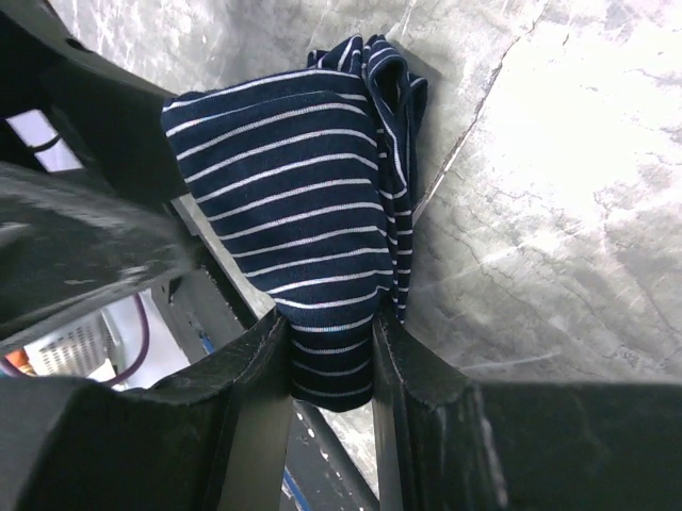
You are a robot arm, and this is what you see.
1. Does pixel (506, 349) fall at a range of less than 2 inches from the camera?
nope
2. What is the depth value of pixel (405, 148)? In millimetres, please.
121 millimetres
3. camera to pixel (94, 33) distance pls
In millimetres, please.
334 millimetres
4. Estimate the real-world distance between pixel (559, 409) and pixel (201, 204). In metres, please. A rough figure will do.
0.10 metres
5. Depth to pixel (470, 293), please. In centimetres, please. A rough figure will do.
13 centimetres
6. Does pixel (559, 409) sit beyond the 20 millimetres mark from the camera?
yep
